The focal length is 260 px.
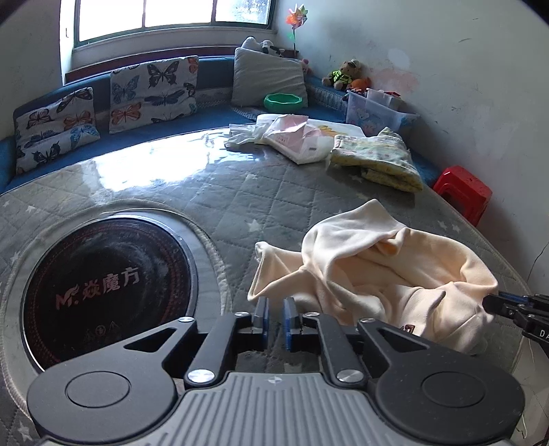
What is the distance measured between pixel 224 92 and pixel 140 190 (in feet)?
5.429

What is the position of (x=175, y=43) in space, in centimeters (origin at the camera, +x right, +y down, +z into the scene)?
(-94.3, -185.0, 171.8)

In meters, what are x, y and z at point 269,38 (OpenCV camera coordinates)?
(-0.067, -2.133, 2.071)

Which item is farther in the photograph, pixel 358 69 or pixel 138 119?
pixel 358 69

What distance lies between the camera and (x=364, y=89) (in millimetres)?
1521

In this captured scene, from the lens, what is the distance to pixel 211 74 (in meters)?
1.546

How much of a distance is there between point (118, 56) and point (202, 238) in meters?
2.384

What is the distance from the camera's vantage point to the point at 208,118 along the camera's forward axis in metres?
1.524

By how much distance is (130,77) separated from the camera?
1.190 metres

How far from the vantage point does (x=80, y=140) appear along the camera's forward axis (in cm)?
116.1

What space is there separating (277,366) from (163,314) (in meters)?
0.126

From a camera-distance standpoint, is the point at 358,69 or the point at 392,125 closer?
the point at 392,125

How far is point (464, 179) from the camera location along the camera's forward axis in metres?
1.010

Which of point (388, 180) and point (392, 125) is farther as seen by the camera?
point (392, 125)

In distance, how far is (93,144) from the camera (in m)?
1.193

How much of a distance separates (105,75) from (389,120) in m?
1.818

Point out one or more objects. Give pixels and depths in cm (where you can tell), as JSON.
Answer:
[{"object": "folded yellow blanket", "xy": [377, 161]}, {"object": "pink-white bag", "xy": [294, 140]}, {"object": "grey quilted table cover", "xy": [240, 191], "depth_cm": 39.7}, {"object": "round black hob disc", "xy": [106, 284], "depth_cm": 24.8}, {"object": "red stool", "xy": [463, 191], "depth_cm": 100.9}, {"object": "cream sweatshirt", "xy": [377, 260], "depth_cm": 24.2}]

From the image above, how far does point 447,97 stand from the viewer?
1086 millimetres
